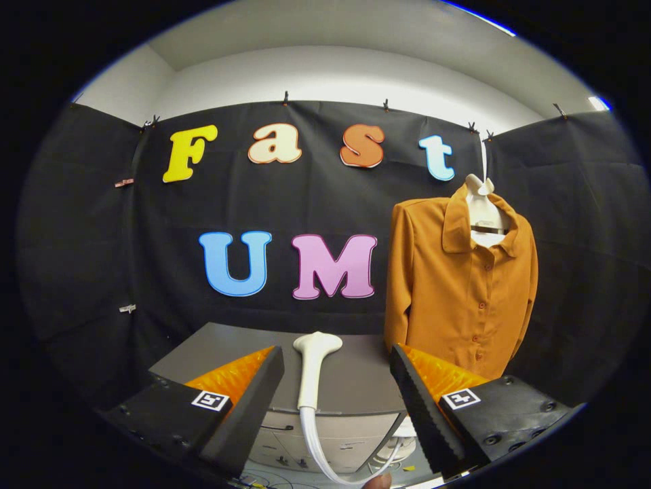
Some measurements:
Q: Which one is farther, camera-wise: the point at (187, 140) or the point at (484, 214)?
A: The point at (187, 140)
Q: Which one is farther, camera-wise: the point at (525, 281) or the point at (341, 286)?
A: The point at (341, 286)
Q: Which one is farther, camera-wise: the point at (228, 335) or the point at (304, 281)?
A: The point at (304, 281)
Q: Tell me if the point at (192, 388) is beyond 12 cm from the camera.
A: No
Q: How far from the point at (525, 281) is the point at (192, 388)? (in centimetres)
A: Approximately 63.3 cm
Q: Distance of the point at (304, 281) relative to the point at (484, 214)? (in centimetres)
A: Approximately 73.9 cm
